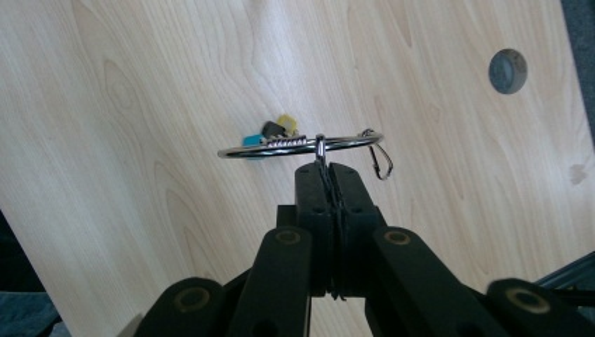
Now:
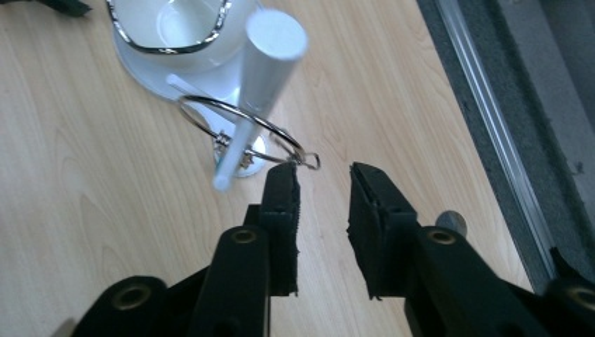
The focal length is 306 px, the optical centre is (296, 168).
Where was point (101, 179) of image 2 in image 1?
out of view
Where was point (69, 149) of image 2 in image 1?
out of view
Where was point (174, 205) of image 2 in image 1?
[182, 15]
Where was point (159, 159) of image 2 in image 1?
out of view
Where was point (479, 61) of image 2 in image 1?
out of view
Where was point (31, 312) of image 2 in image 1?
[34, 126]
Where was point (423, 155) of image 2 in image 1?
out of view
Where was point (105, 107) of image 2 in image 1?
out of view
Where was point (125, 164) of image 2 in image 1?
out of view
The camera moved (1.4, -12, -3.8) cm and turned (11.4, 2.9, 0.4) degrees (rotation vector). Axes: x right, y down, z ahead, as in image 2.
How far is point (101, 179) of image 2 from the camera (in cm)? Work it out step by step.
Match in image 1: out of view, so can't triangulate
Estimated depth ≈ 31.2 cm
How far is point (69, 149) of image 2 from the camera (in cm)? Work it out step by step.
Match in image 1: out of view, so can't triangulate
Estimated depth ≈ 30.8 cm
